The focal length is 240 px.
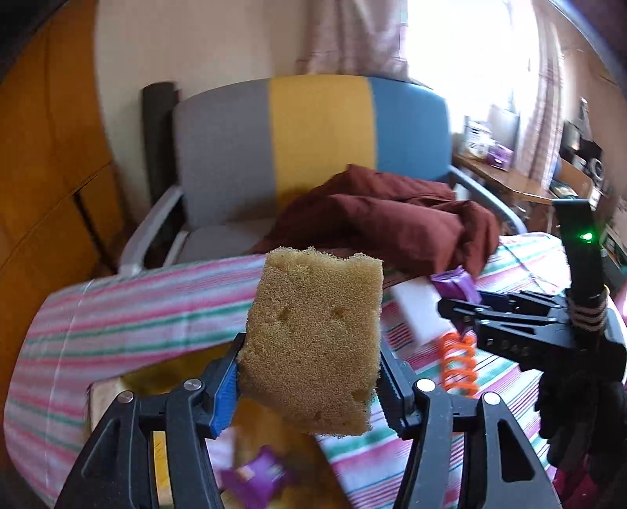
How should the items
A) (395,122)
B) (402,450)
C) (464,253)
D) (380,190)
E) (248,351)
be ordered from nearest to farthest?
(248,351)
(402,450)
(464,253)
(380,190)
(395,122)

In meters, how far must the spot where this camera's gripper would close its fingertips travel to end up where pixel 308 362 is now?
0.043

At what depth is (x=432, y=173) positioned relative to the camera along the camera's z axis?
2.867 feet

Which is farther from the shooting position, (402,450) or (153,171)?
(153,171)

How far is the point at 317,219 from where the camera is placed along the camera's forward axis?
457mm

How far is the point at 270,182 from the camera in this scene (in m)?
0.846

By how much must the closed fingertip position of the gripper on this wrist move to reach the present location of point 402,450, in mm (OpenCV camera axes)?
(103, 160, 53)

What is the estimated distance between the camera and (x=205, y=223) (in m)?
0.904

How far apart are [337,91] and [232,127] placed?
0.410 metres

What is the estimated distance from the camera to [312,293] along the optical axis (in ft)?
0.325

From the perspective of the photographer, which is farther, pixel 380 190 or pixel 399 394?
pixel 380 190

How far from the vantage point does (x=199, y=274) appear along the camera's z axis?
403 mm

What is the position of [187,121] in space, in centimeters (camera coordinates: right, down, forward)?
(-45.3, -55.9, 69.1)

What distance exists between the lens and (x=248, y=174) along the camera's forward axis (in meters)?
0.822

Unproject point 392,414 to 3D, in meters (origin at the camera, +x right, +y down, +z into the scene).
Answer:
(0.031, 0.052, 0.068)

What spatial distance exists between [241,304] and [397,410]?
1.027ft

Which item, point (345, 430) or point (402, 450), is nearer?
point (345, 430)

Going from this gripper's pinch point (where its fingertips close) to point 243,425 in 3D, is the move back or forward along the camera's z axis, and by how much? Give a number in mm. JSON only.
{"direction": "forward", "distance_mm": 86}

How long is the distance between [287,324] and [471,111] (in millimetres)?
1568

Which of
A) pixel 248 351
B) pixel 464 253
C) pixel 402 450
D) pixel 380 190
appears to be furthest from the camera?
pixel 380 190

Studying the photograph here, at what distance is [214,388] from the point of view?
71 mm

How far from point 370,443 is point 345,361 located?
19.3cm

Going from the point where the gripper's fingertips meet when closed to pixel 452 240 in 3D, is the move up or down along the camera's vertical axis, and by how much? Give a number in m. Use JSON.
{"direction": "up", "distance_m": 0.082}

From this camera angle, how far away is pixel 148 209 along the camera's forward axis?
1095 millimetres

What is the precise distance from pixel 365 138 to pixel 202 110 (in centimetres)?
62.9

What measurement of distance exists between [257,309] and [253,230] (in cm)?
78.9

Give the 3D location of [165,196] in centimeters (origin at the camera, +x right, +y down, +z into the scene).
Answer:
(-52.8, -26.9, 74.8)
